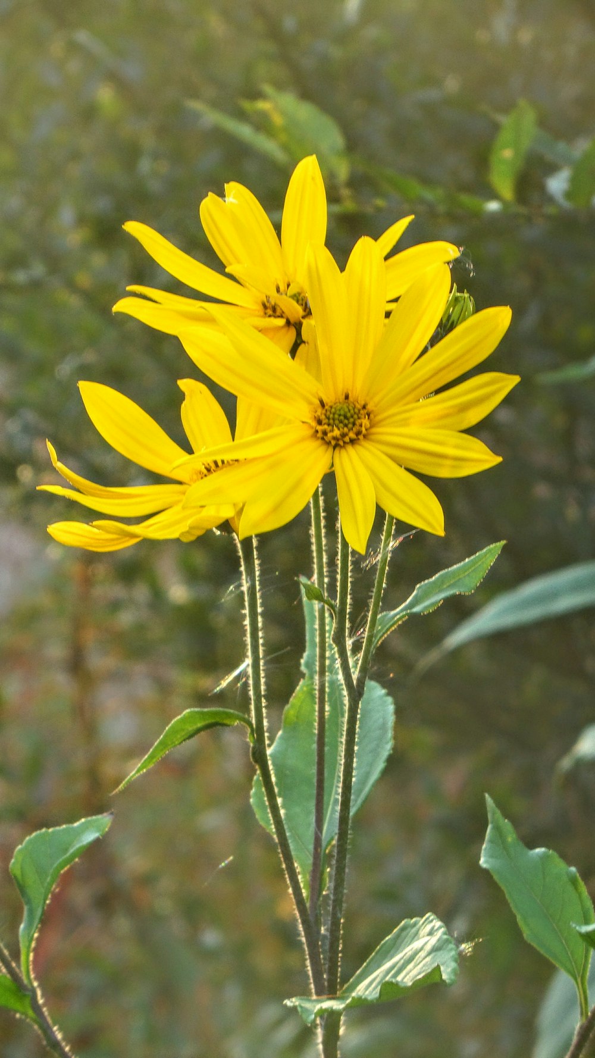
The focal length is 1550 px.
Q: is the green leaf at (303, 754) over 4 cm wide
A: Nope
Q: For a two-finger grasp, how wide is the plant stalk at (265, 758)? Answer in a sentence.
A: In reality, the plant stalk at (265, 758) is 0.4 cm wide.
